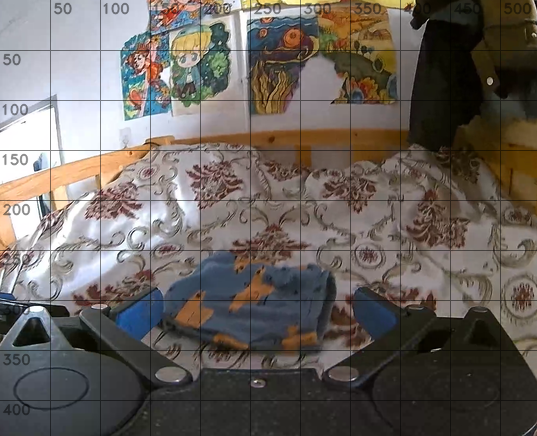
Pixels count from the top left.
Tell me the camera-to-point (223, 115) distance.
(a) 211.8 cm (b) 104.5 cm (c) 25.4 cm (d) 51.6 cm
b
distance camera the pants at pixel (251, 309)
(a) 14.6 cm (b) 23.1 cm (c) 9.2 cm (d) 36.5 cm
d
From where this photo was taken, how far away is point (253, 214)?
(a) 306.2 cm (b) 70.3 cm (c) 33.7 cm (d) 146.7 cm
b
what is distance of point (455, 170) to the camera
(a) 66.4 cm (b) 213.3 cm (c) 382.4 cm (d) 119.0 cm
a
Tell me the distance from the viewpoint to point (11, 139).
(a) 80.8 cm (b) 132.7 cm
b
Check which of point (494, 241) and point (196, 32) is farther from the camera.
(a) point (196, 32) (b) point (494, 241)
a
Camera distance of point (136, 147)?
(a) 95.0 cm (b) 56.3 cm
a
